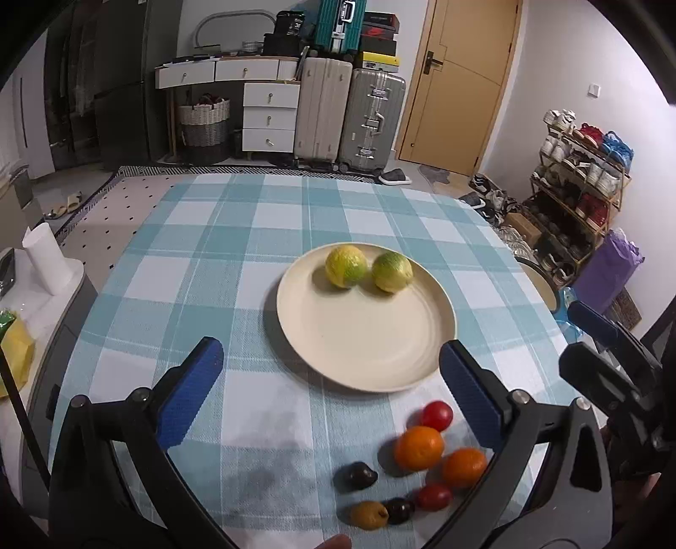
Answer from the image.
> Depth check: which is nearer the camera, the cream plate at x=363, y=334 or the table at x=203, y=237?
The cream plate
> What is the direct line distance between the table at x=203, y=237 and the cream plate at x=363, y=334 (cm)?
About 25.7 centimeters
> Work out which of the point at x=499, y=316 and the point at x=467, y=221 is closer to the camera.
The point at x=499, y=316
